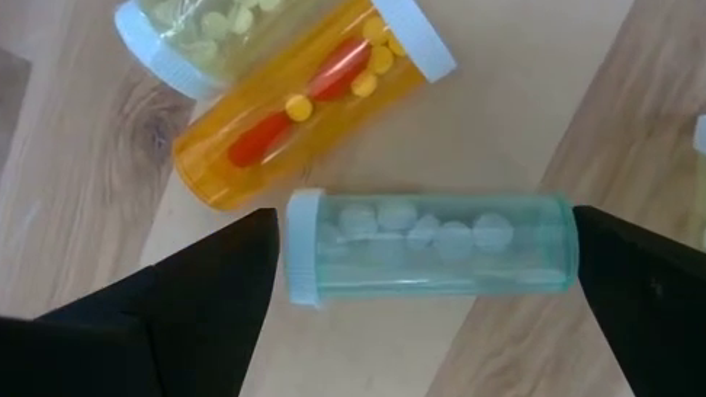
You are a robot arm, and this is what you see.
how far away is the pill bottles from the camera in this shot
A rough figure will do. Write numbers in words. ten centimetres
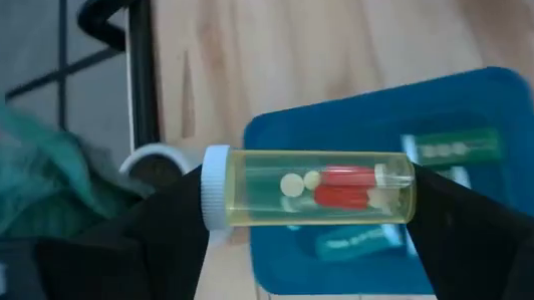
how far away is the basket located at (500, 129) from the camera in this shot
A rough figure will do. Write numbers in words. twenty-two centimetres
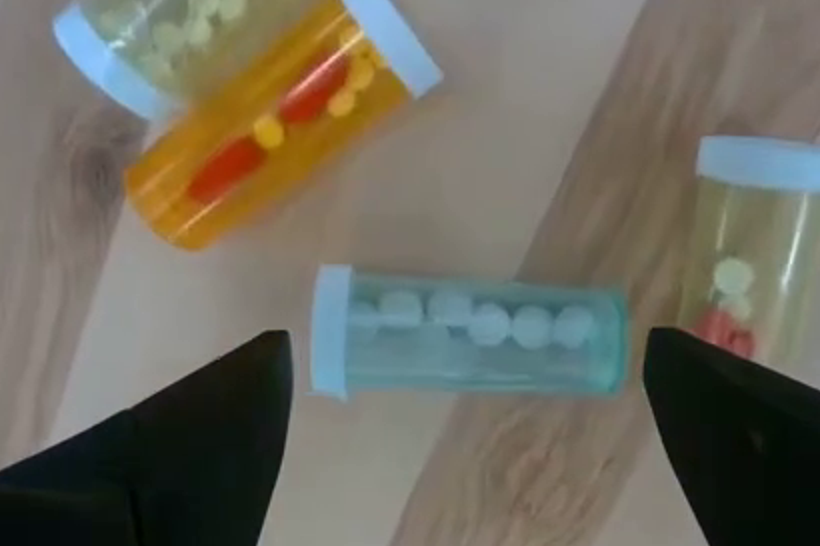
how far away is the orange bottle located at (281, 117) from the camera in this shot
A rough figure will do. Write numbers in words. thirteen centimetres
